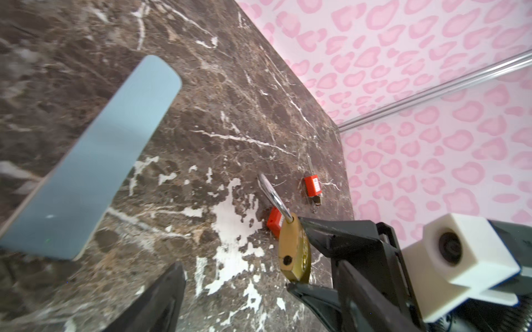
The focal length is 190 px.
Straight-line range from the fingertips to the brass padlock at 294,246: 63 mm.
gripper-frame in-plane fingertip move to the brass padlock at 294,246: Right 30 mm, down 33 mm.
